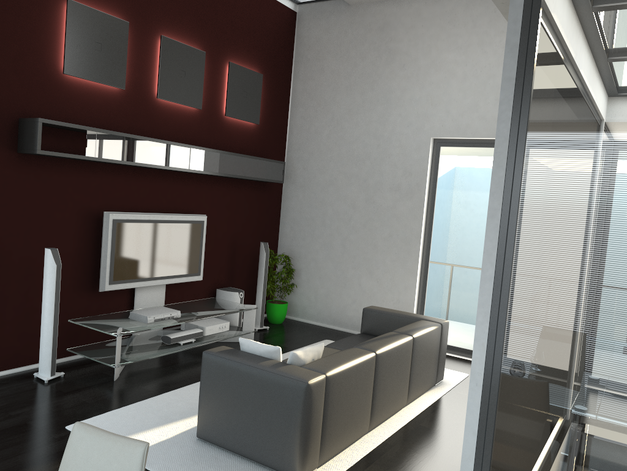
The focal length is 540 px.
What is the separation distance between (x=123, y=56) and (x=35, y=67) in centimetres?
94

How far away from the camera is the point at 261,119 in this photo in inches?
297

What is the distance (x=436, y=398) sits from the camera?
5.17 m

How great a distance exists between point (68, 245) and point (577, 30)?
15.8 ft

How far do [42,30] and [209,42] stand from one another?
214 centimetres

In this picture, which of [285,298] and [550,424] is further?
[285,298]

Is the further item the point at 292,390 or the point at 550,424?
the point at 292,390

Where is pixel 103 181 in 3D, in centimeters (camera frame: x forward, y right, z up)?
(553, -214, 55)

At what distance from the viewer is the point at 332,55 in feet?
25.1

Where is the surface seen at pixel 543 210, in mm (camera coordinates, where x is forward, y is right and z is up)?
(1951, 826, 91)

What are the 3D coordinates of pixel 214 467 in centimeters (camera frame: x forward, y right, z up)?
(353, -65, -151)

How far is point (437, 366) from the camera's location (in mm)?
5494

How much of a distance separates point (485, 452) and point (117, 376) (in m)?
3.86

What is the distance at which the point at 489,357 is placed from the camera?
205 centimetres

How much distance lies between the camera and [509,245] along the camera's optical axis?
2.01 m

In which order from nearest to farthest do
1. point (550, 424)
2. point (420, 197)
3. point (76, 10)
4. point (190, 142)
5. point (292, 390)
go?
point (550, 424)
point (292, 390)
point (76, 10)
point (190, 142)
point (420, 197)

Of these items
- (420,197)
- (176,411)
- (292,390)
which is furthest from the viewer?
(420,197)

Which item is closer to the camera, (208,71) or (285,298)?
(208,71)

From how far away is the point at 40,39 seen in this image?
4829 millimetres

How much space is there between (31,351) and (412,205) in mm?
4628

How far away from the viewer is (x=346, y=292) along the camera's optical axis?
298 inches

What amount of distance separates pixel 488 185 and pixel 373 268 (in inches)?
72.7

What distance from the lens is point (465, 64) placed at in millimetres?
6657
